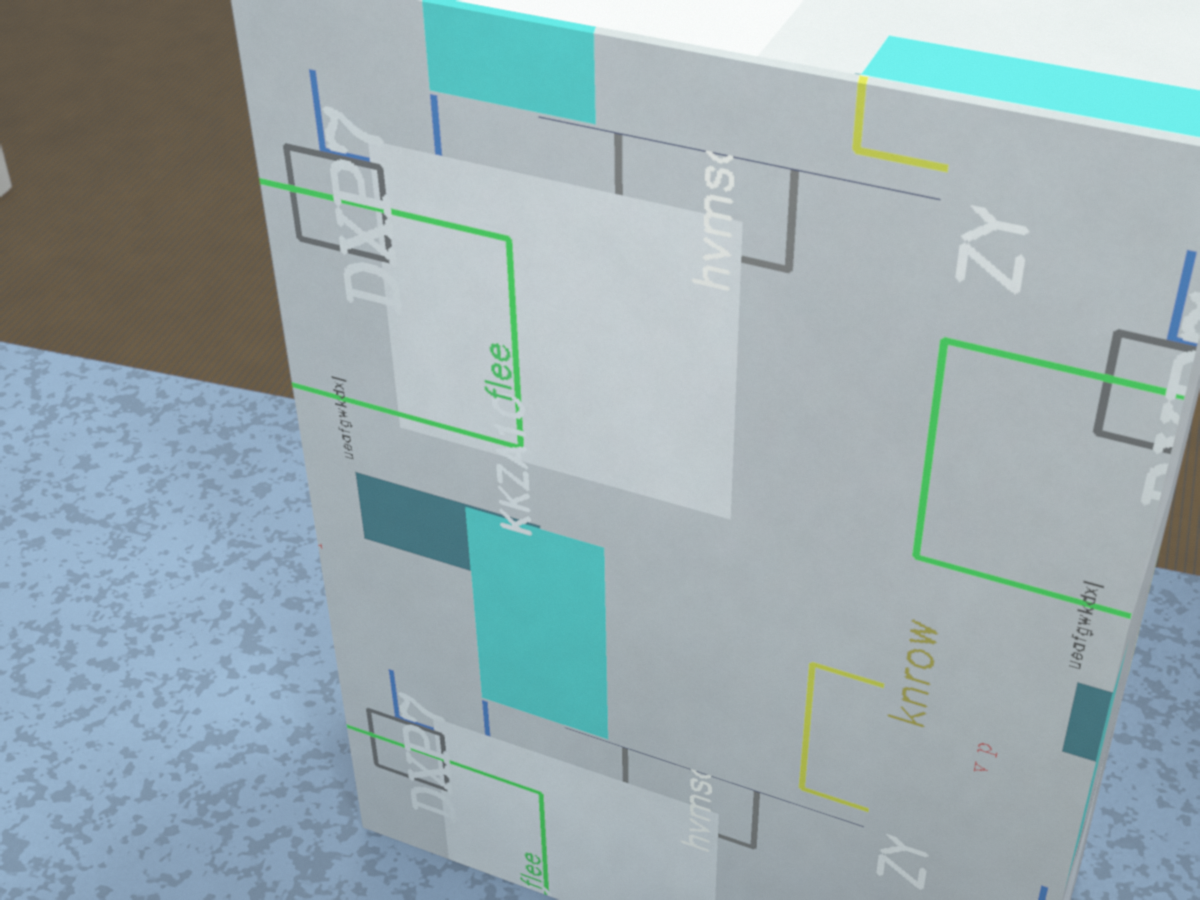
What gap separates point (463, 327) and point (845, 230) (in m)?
0.078

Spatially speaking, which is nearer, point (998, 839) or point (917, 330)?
point (917, 330)

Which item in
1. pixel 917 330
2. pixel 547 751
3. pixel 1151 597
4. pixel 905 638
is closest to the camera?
pixel 917 330

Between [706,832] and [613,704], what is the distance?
37 mm

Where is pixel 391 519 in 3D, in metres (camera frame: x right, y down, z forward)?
(-0.042, 0.014, 0.352)

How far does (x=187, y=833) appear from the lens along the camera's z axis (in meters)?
0.425

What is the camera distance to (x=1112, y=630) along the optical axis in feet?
0.953

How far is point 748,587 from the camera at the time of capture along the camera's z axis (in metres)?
0.321

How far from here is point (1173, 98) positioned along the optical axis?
24.4 cm

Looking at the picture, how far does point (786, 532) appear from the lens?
308 millimetres

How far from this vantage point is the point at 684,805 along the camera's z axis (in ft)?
1.203

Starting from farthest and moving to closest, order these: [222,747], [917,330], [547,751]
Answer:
[222,747]
[547,751]
[917,330]

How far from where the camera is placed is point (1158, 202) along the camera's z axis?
0.242 m

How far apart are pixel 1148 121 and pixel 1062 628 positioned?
0.094 meters

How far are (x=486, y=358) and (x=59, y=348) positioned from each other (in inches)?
65.82

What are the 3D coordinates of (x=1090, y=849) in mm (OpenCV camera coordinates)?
(117, 95, 417)

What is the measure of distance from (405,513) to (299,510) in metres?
0.176

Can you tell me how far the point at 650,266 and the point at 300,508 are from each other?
0.256 meters

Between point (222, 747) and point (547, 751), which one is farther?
point (222, 747)

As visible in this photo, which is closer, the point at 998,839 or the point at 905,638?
the point at 905,638

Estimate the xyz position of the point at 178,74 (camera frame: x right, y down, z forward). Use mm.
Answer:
(-572, -510, 2379)

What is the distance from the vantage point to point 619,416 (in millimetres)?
309

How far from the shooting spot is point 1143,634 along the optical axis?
47.2 cm
